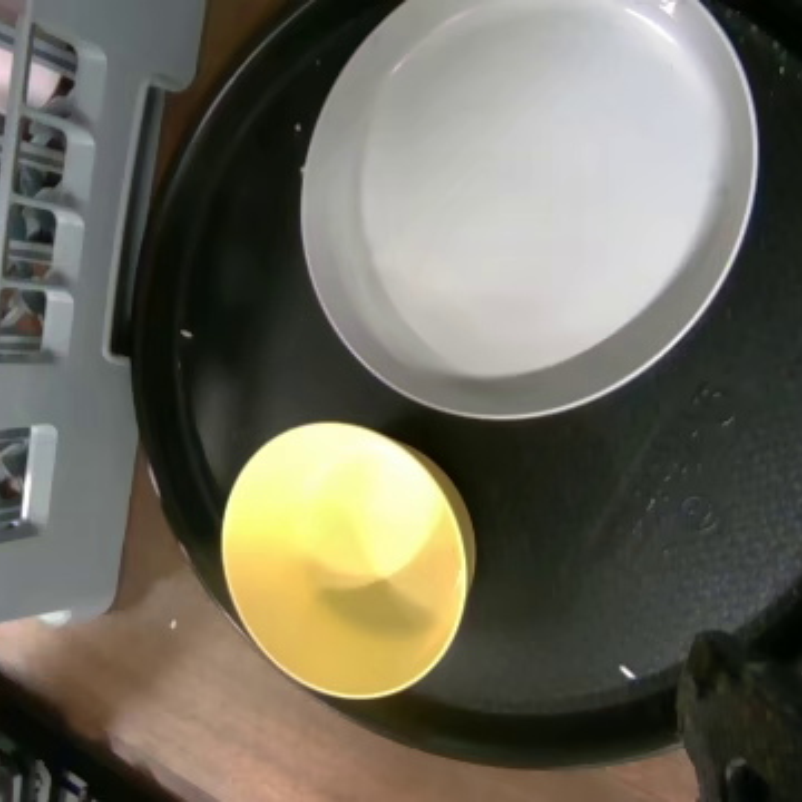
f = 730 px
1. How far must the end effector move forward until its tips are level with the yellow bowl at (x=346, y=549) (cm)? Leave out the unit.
22.5
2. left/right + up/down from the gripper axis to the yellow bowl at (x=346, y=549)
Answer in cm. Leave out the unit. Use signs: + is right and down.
0.6, 14.6
